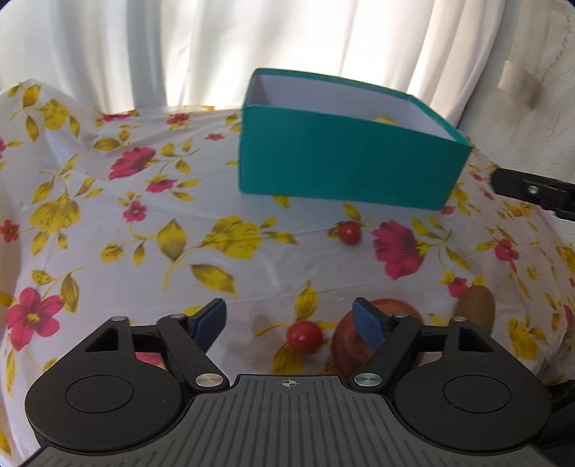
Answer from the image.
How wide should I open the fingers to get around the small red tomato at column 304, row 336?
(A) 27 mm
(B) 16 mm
A
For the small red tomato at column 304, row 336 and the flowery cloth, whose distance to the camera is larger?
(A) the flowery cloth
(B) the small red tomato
A
